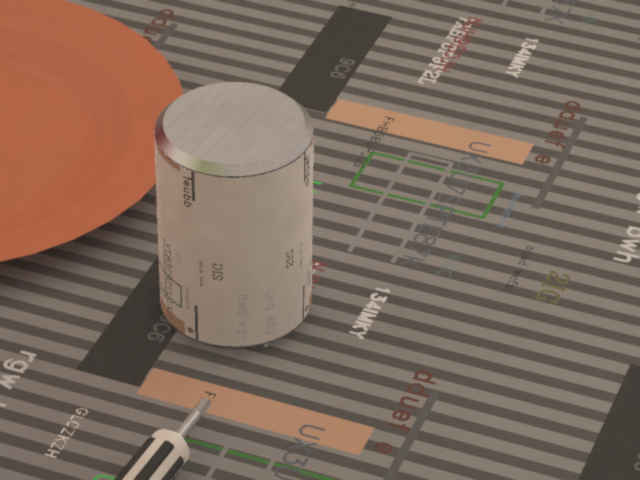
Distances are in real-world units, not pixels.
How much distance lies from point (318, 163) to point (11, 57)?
7.57 inches

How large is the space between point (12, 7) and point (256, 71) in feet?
0.475

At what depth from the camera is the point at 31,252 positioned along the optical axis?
4.007ft

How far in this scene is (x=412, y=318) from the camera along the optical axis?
1213mm

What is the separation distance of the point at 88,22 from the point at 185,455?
0.356m

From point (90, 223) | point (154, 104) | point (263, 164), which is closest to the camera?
point (263, 164)

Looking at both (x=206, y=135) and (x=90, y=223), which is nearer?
(x=206, y=135)

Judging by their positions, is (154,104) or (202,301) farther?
(154,104)

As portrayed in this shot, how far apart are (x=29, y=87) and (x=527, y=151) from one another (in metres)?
0.274

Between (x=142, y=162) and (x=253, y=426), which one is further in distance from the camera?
(x=142, y=162)

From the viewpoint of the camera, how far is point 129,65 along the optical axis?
135.9cm

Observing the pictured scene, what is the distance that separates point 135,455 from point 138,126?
263mm

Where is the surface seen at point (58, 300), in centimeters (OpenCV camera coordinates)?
(-12.9, 3.0, 122.1)

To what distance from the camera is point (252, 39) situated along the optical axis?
140.7 centimetres

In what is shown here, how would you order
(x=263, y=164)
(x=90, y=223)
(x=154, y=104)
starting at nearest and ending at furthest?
(x=263, y=164)
(x=90, y=223)
(x=154, y=104)

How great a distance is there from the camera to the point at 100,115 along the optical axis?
52.51 inches

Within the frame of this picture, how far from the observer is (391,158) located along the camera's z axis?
131.8cm

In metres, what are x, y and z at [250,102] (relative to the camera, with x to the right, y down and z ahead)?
(-0.033, -0.065, 1.165)

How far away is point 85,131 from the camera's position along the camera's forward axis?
132.7cm

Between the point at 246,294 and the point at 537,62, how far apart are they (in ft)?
0.985

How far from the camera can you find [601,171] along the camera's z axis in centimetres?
131.1

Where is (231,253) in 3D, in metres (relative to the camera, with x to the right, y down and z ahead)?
(-0.041, 0.006, 1.153)

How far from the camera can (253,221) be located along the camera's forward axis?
44.99 inches
